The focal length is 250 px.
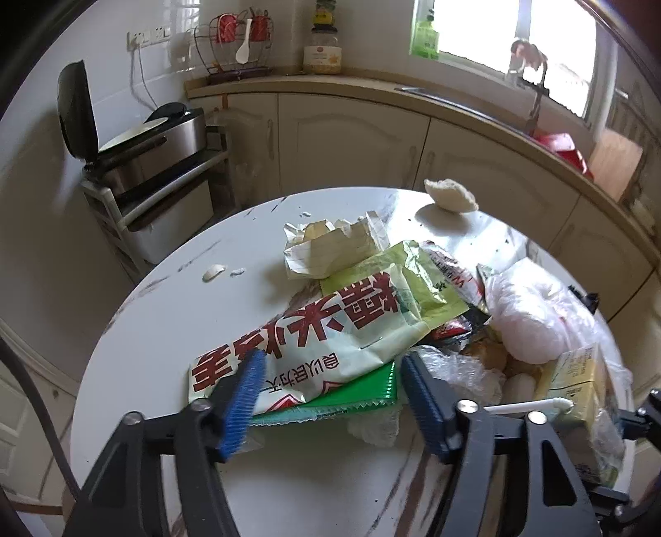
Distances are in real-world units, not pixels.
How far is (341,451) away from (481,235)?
30.1 centimetres

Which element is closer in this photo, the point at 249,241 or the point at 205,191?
the point at 249,241

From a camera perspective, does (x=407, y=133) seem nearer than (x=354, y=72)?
Yes

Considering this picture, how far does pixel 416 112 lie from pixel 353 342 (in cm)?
65.1

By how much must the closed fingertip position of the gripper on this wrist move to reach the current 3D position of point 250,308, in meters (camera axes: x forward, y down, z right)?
(0.083, -0.017, -0.066)

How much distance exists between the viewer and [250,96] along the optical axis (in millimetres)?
659

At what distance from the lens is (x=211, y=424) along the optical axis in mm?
69

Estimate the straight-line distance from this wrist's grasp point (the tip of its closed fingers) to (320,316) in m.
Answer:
0.024

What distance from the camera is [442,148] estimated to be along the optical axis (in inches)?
22.71

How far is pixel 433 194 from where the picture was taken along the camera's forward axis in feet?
1.097

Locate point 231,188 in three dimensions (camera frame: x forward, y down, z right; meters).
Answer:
(0.858, -0.354, -0.353)

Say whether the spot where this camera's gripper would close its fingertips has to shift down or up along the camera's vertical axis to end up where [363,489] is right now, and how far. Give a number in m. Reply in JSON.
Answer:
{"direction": "down", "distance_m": 0.092}

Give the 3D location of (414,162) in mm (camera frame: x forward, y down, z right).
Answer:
(640, -340, 227)

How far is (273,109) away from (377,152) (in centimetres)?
35.3

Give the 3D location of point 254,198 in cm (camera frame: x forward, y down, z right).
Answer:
(96.7, -34.7, -29.6)

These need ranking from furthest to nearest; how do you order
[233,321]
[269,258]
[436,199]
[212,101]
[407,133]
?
[212,101]
[407,133]
[436,199]
[269,258]
[233,321]

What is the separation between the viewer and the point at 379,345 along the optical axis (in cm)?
12.9

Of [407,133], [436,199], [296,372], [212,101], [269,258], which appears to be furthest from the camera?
[212,101]

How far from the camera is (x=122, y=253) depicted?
2.309ft

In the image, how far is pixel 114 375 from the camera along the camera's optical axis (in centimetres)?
16.0

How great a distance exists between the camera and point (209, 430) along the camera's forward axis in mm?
68

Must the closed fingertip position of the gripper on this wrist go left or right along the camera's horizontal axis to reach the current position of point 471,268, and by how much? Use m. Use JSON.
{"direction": "right", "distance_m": 0.153}

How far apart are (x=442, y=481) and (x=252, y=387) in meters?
0.145

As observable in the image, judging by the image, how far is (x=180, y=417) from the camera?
2.56 inches

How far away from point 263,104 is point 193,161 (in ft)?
0.963

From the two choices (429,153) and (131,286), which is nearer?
(429,153)

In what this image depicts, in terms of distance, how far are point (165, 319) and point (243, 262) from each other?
94 mm
